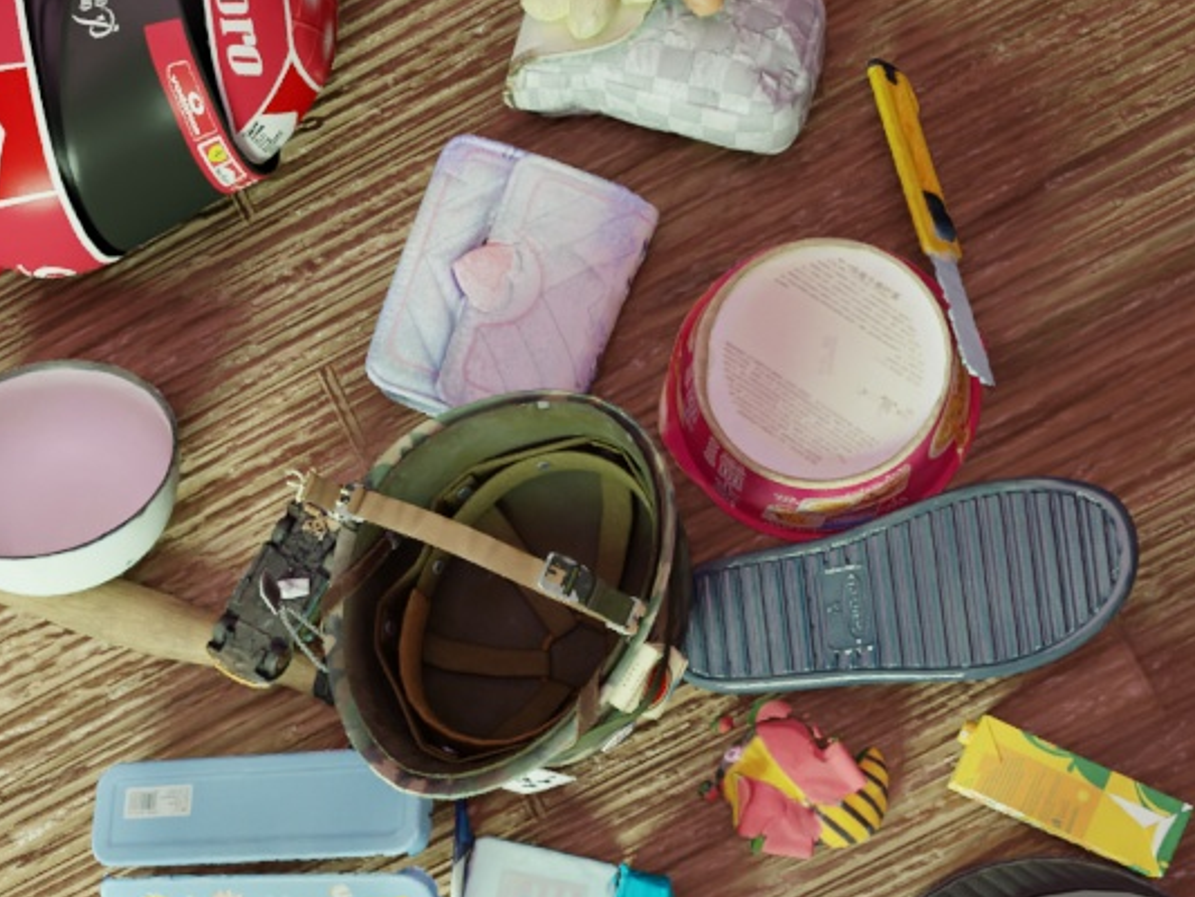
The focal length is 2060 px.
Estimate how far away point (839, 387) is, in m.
1.097
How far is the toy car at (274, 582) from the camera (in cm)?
115.2
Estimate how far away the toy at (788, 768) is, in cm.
112.8
